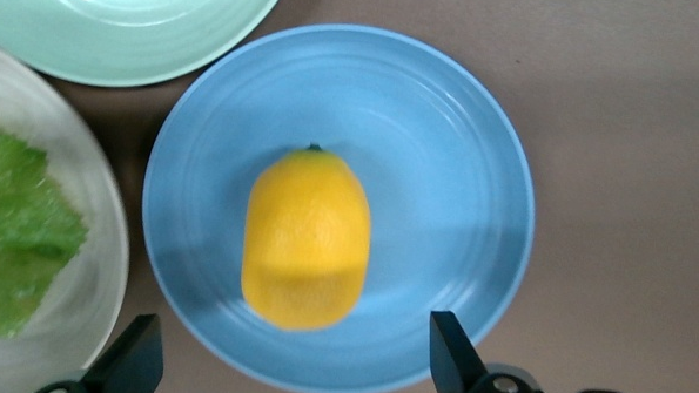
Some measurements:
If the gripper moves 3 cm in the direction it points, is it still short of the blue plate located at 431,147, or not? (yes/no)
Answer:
Yes
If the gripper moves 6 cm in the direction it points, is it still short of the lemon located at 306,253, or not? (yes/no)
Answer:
No
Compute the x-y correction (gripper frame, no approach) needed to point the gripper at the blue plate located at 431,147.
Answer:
Right by 65 mm; up by 56 mm
